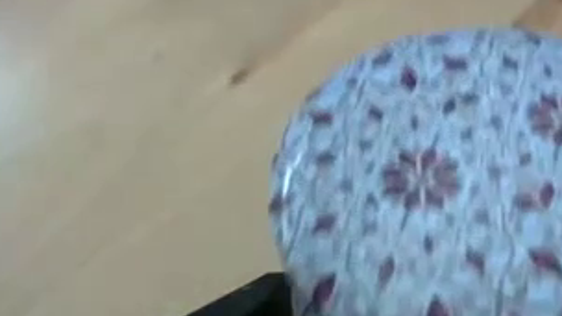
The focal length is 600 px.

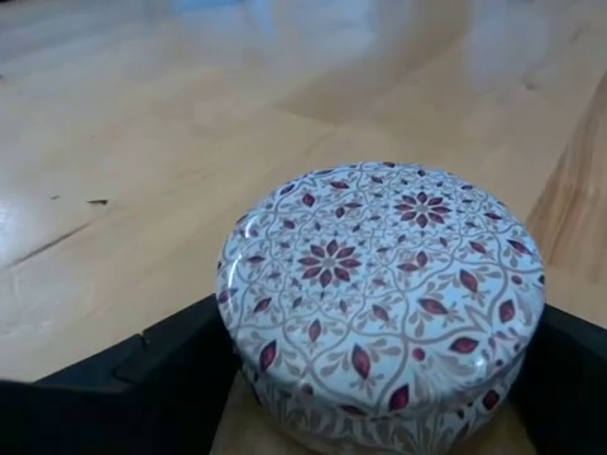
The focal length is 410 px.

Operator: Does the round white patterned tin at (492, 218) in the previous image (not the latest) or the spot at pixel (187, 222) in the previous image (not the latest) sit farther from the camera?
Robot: spot at pixel (187, 222) in the previous image (not the latest)
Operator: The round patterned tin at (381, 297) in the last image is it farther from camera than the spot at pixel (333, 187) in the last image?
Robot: No
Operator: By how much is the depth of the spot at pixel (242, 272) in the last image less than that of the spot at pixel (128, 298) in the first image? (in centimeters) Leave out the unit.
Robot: 4
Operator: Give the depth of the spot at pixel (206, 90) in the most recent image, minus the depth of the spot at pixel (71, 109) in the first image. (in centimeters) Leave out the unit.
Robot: 7
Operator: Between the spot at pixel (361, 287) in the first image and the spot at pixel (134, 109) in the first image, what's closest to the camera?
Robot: spot at pixel (361, 287) in the first image
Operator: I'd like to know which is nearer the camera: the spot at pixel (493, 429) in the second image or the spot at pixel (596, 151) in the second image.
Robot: spot at pixel (493, 429) in the second image
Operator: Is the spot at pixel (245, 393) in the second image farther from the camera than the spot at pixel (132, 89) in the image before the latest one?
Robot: No
